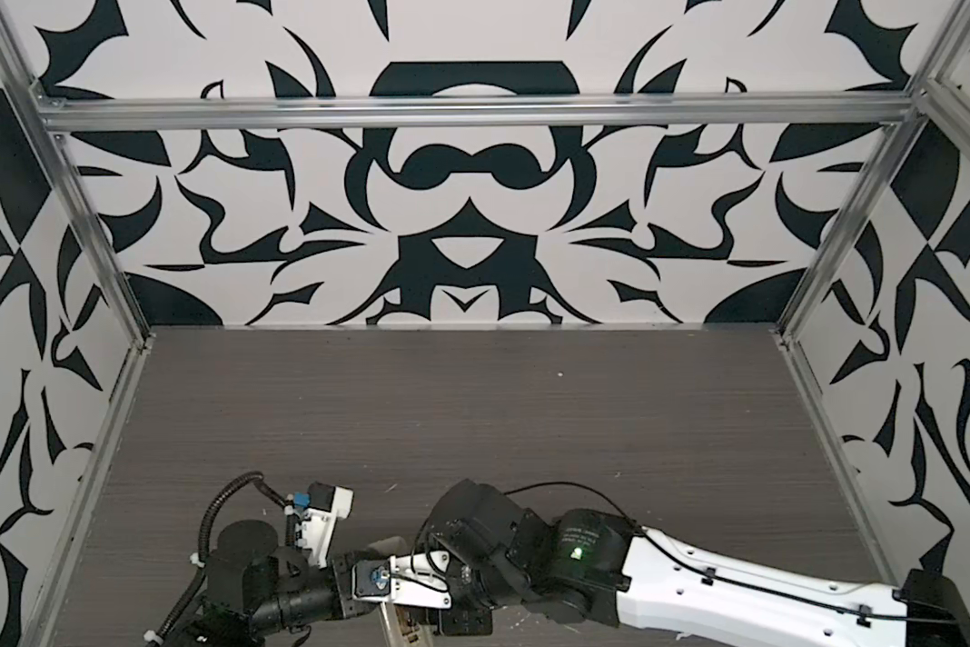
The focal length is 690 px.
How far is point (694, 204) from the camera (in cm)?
108.6
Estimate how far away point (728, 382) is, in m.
1.192
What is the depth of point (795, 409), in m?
1.136
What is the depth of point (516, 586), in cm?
55.3
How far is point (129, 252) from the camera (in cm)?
113.8
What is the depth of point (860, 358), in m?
1.098
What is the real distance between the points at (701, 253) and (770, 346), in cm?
23.7
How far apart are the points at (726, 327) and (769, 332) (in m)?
0.078
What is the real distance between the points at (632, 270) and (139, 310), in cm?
87.3
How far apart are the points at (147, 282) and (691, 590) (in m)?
1.032
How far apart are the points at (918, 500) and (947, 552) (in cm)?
8.0
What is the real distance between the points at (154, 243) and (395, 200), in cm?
40.7
